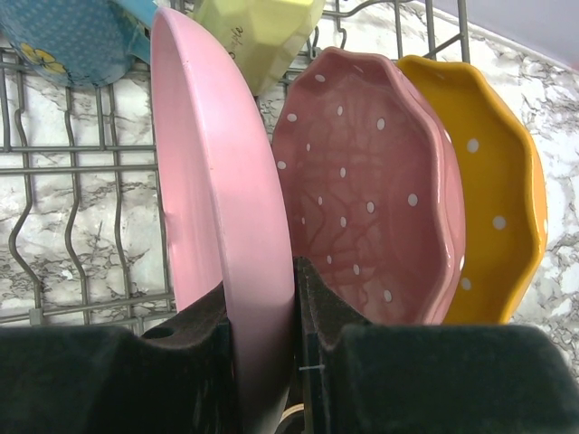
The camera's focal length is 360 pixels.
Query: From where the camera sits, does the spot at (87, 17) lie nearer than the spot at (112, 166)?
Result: Yes
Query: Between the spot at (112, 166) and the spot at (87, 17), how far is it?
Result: About 10.5 centimeters
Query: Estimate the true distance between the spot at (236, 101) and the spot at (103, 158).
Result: About 21.6 centimeters
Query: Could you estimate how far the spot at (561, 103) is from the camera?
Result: About 45.8 centimeters
